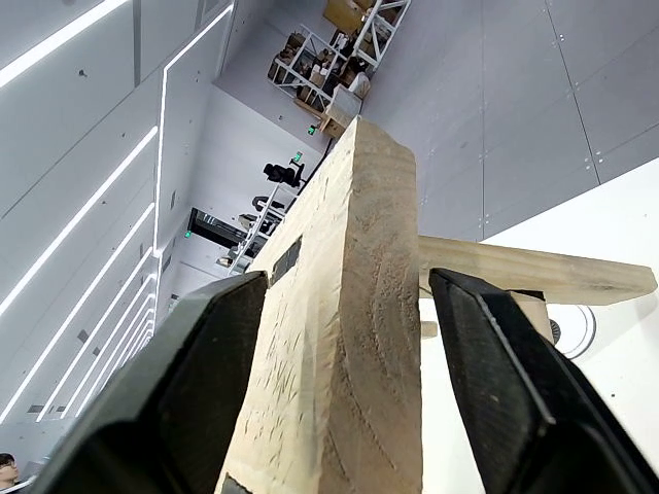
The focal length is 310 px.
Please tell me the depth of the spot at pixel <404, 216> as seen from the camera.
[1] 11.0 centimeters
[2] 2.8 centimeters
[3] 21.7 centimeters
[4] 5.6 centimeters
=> 1
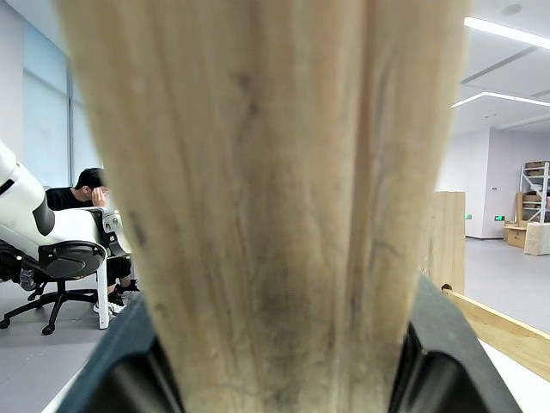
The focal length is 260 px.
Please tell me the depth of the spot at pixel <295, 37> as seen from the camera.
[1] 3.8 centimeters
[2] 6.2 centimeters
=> 1
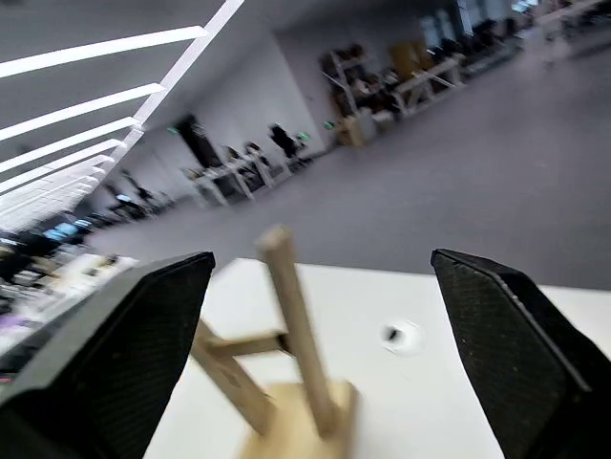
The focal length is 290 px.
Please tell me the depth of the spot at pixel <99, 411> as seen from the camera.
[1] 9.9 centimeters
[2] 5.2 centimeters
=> 2
